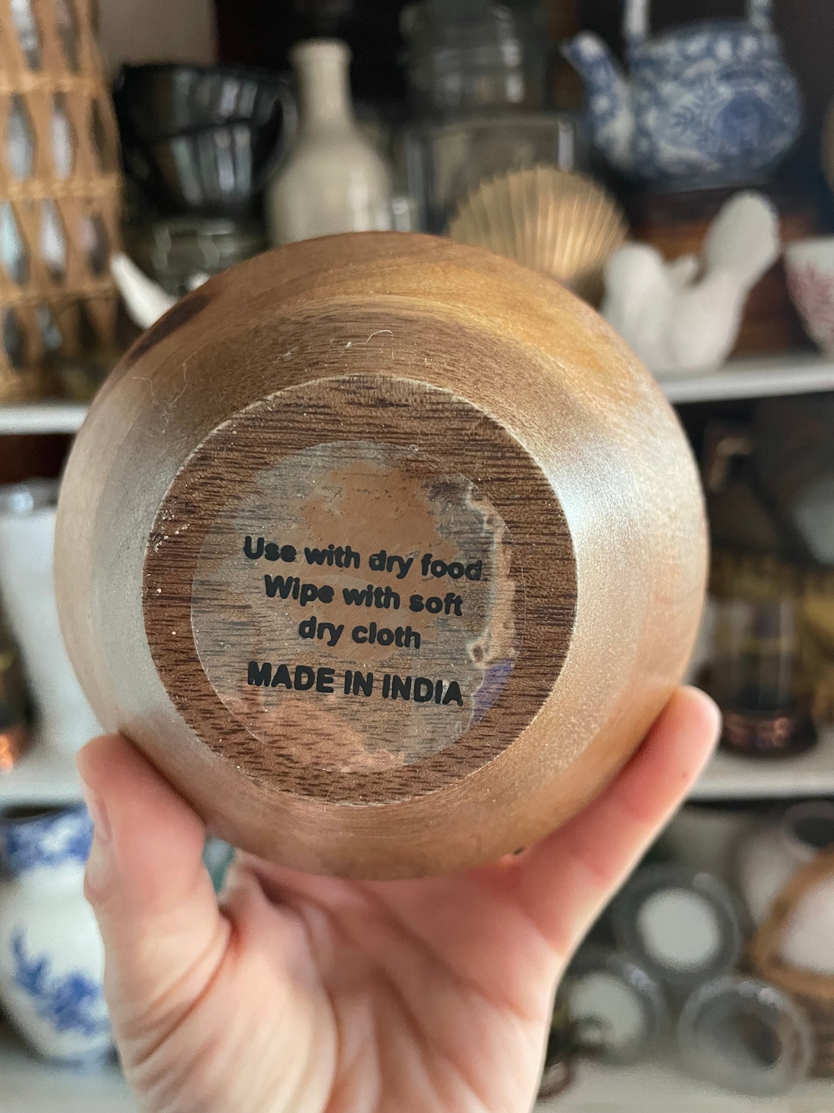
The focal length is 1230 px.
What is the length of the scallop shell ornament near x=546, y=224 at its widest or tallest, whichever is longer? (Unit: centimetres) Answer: 11.8
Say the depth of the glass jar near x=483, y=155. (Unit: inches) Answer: 35.4
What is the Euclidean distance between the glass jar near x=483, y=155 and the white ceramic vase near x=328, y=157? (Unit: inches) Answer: 4.5
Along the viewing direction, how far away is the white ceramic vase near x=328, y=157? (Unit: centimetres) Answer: 87.6
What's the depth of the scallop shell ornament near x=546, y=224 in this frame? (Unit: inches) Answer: 34.0
